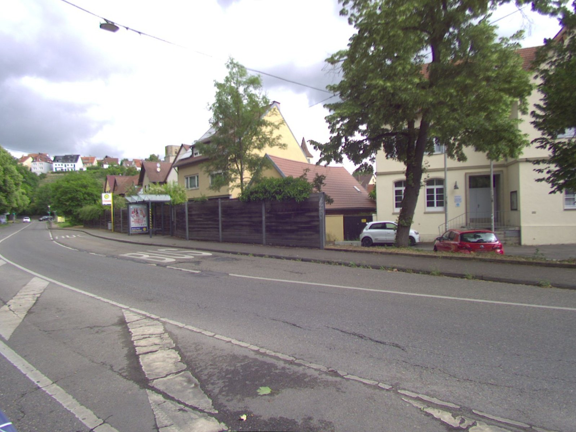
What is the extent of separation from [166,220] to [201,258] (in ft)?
41.0

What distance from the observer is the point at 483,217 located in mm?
24280

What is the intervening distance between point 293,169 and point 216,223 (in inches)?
572

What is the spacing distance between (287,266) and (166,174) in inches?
2009

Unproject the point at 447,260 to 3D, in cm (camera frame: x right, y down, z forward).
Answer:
(431, 118, 1014)

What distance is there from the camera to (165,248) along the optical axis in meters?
16.8

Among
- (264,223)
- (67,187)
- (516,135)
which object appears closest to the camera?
(516,135)

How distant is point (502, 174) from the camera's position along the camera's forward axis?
2302 centimetres

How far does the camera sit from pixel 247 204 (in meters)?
16.0

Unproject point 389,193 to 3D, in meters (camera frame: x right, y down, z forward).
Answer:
(6.89, -1.53, 25.18)

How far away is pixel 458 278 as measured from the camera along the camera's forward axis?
27.1 feet

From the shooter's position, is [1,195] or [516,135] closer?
[516,135]

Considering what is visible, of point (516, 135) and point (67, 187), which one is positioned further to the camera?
point (67, 187)

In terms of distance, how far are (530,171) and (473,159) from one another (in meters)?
3.50

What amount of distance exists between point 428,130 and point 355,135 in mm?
3081

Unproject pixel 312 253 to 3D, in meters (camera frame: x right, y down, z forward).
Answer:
(0.82, 1.26, 12.38)

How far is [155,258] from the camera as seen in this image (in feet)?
43.9

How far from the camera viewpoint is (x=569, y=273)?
7.96 metres

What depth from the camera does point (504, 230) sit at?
2103cm

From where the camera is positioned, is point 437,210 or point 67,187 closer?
point 437,210

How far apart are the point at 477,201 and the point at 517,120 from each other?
1243 centimetres

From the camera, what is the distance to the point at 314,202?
13585 millimetres

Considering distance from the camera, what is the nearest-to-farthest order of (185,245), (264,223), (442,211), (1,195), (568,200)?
(264,223) < (185,245) < (568,200) < (442,211) < (1,195)
